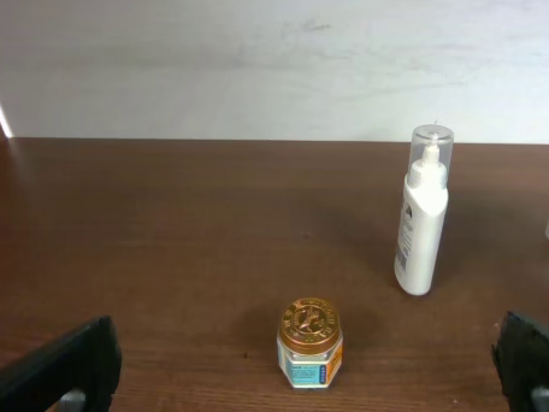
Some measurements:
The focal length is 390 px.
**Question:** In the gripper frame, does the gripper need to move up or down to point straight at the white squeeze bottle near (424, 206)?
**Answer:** down

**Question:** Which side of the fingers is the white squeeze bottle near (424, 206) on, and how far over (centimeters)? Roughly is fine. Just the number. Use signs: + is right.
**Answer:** 8

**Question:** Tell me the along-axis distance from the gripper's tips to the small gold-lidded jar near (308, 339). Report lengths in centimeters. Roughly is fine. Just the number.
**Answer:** 11

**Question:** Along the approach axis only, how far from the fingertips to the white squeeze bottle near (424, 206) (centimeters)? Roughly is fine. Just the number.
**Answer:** 19

